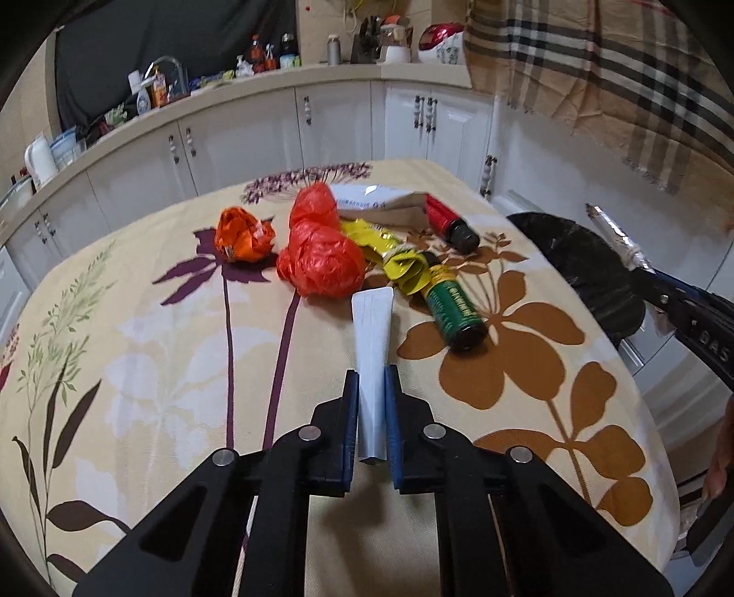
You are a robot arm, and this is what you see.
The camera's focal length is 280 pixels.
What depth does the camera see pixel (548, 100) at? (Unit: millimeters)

318

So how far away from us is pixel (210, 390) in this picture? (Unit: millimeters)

137

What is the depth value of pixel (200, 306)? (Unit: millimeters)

181

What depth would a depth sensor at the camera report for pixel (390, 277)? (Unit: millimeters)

170

